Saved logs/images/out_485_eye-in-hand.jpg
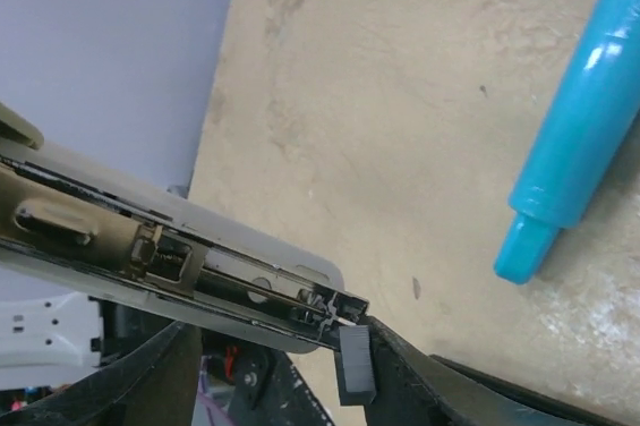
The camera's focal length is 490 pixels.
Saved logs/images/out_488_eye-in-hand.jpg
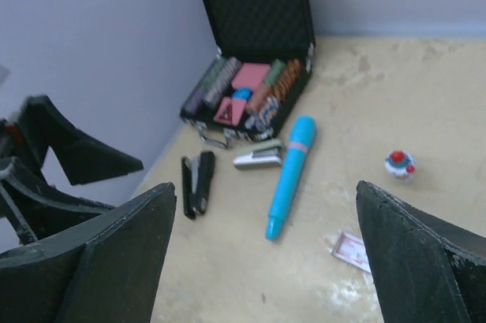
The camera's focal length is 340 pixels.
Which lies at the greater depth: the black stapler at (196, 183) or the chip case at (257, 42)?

The chip case.

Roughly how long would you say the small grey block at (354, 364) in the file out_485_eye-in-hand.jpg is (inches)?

About 0.8 in.

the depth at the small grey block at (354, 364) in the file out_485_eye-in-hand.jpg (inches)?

About 4.7 in.

